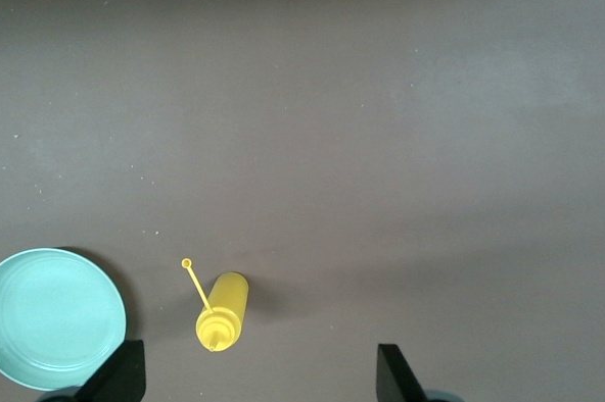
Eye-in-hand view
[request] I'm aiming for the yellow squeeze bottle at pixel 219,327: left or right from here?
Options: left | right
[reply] left
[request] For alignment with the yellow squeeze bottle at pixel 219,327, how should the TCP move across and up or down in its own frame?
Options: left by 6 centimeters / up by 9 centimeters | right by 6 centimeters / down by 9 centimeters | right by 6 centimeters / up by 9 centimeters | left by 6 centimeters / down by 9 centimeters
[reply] left by 6 centimeters / down by 9 centimeters
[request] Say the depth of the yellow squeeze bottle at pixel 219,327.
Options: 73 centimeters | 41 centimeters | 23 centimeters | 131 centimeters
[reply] 41 centimeters
